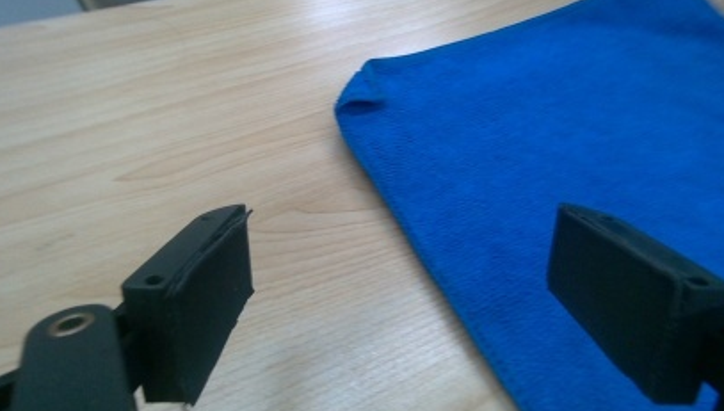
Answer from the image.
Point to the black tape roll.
can't see any black tape roll
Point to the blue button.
not in frame
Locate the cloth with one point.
(x=550, y=141)
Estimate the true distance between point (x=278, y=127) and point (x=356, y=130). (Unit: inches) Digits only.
1.8
